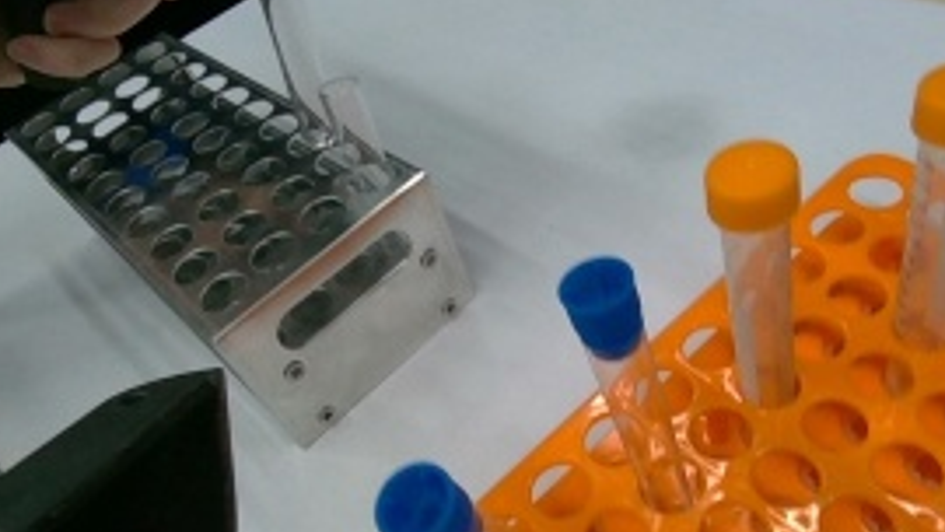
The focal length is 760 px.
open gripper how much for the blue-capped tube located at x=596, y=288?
1.4 centimetres
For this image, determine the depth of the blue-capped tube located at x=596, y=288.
16.2 centimetres
